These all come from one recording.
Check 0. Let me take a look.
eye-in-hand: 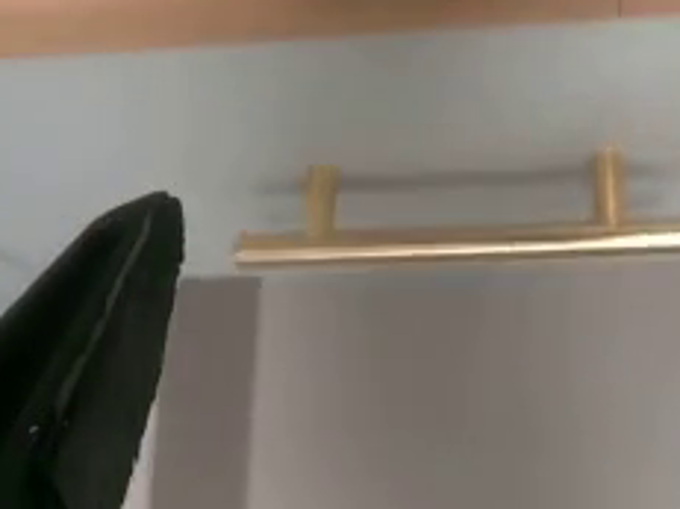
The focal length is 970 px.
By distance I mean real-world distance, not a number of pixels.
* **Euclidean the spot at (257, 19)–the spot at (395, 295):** 38.8 cm
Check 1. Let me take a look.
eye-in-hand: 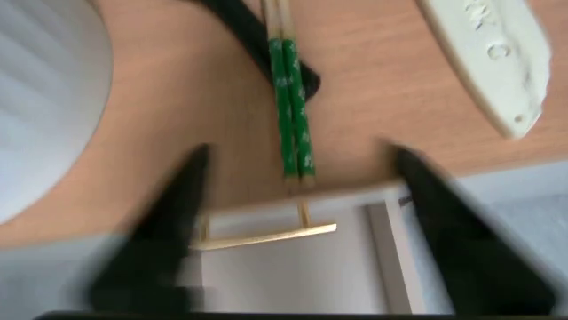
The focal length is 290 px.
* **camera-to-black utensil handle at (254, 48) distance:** 15.5 cm
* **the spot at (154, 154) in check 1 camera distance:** 15.7 cm
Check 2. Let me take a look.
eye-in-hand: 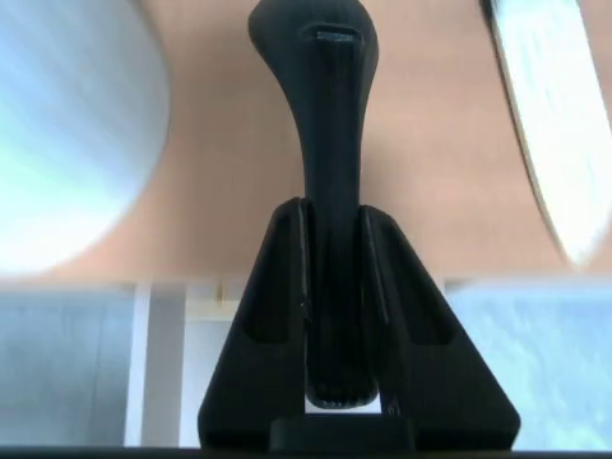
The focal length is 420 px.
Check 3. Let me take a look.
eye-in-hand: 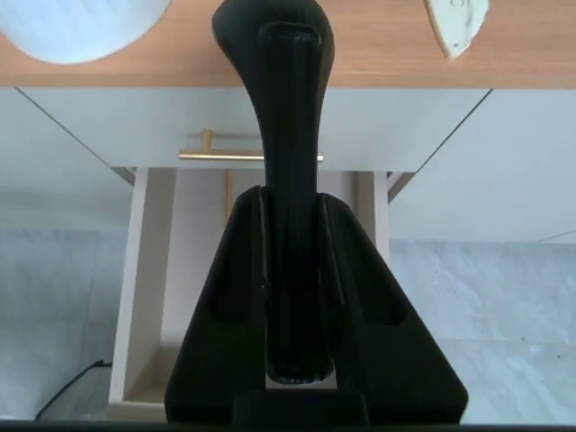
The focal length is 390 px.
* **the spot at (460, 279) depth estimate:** 102.7 cm
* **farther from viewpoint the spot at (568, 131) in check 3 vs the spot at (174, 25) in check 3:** The spot at (568, 131) in check 3
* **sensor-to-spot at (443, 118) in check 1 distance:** 14.6 cm
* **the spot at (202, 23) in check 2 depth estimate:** 24.7 cm
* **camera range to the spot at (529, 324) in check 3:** 100.8 cm
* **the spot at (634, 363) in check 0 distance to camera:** 56.8 cm
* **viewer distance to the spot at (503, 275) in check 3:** 103.0 cm
